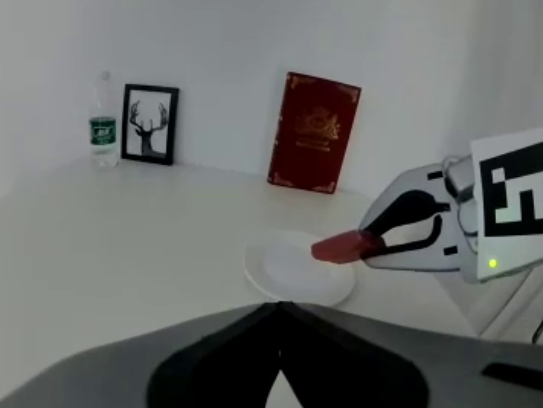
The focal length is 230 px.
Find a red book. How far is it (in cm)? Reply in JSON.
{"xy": [313, 133], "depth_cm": 53.6}
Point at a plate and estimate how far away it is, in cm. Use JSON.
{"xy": [276, 271], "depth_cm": 28.7}
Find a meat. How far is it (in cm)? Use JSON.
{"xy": [340, 243], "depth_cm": 21.4}
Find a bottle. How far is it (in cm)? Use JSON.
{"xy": [101, 136], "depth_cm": 46.1}
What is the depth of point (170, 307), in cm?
20.8
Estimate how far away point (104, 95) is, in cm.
44.0
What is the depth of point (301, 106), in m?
0.515
